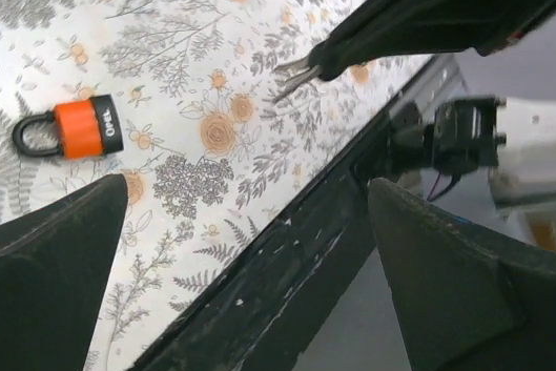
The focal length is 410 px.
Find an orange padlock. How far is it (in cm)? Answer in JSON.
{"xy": [88, 127], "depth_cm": 30.2}
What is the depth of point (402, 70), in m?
0.645
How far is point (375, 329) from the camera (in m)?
0.508
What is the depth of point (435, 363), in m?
0.096
